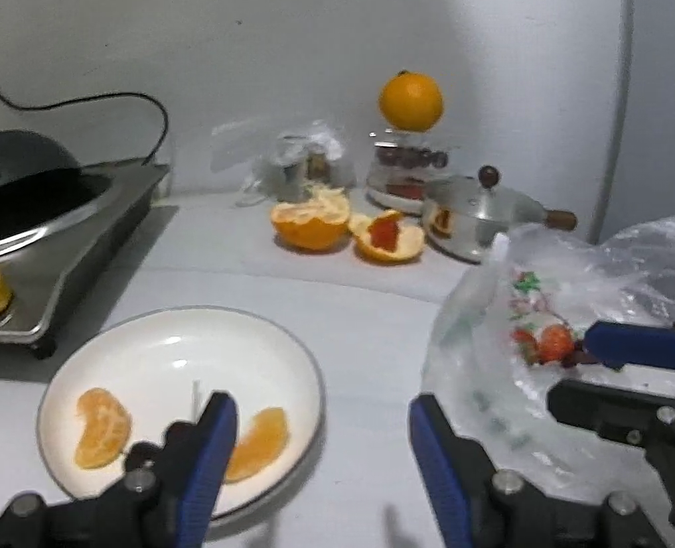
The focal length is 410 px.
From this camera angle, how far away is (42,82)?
513 millimetres

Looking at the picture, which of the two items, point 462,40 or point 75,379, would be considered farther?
point 462,40

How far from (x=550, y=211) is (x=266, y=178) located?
16.55 inches

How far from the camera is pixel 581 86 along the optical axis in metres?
0.716

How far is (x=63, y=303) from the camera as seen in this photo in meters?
0.296

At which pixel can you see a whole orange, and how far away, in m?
[411,101], 0.531 m

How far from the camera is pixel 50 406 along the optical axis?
0.664 ft

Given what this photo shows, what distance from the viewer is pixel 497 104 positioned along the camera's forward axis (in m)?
0.710

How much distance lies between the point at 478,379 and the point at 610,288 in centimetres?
23.6

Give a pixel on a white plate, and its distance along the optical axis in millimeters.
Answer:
(191,317), 298 millimeters

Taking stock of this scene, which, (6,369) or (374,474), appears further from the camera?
(6,369)

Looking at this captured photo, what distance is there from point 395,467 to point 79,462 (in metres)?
0.191

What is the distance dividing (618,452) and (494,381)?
10.7 cm

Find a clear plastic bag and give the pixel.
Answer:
(649, 259)

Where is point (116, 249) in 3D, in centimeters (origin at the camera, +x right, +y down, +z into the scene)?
(-26.6, -3.3, 44.2)

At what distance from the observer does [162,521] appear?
0.209ft

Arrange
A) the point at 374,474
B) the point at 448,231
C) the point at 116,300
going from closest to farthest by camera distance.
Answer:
the point at 374,474 < the point at 116,300 < the point at 448,231

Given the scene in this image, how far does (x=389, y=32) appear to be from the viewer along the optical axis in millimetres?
614

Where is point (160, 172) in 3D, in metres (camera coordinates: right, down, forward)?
(-0.241, -0.143, 0.511)

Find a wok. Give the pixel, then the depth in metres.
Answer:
(12, 219), 0.319 metres

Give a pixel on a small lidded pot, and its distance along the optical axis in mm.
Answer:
(476, 213), 476 mm

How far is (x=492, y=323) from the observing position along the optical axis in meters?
0.294
